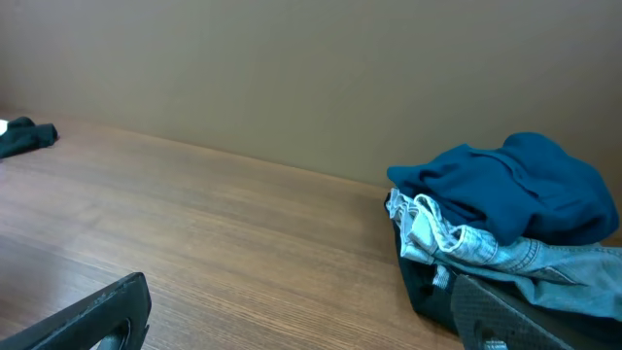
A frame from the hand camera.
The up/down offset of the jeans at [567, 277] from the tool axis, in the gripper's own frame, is 16.4 centimeters down.
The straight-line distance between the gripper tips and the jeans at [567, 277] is 36.7 centimeters.
